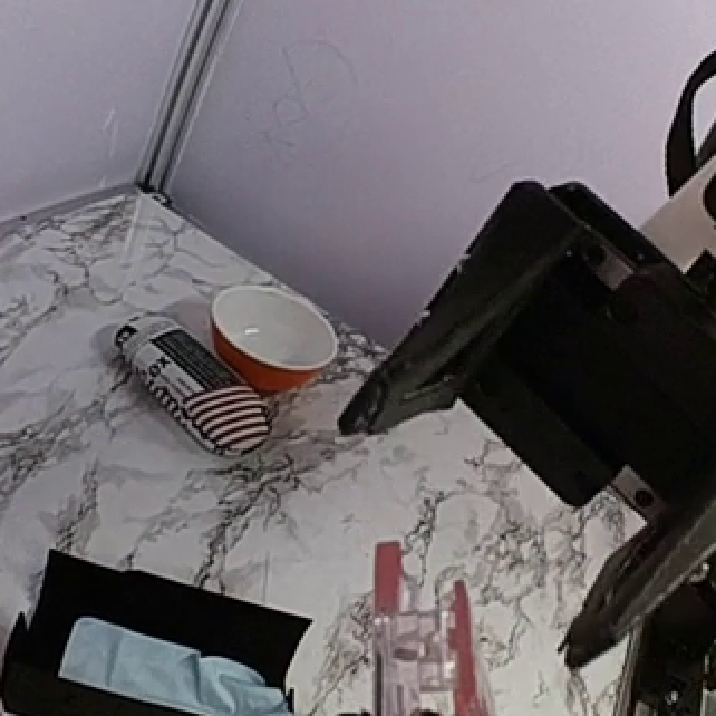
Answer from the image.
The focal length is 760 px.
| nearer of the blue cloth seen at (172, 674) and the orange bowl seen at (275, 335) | the blue cloth |
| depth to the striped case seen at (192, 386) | 57.6 centimetres |
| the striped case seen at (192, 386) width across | 6.1 centimetres |
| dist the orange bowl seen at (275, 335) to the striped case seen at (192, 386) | 13.9 centimetres |
